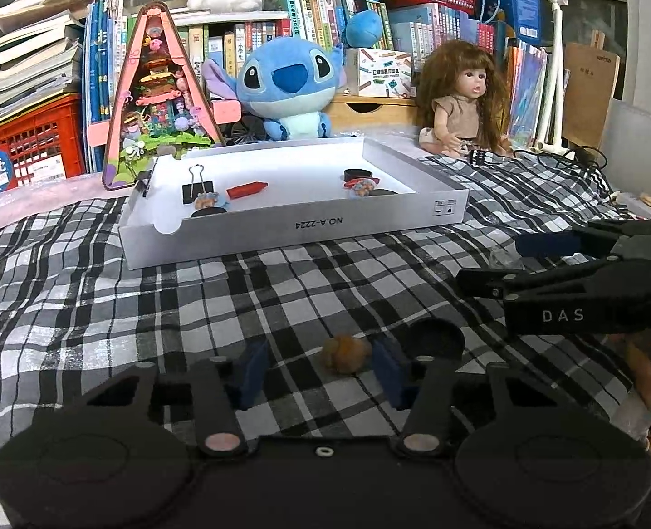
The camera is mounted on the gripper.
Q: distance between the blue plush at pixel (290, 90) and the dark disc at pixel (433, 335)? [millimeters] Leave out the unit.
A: 371
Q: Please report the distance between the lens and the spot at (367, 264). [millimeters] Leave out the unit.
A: 237
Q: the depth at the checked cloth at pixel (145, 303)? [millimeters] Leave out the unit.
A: 192
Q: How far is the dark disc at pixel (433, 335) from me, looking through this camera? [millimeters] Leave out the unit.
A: 175
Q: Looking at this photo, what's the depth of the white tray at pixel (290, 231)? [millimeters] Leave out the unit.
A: 248
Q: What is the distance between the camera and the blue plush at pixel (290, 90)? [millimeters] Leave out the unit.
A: 407
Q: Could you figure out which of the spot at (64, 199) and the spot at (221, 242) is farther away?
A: spot at (64, 199)
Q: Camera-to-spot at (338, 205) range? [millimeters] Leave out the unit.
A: 252
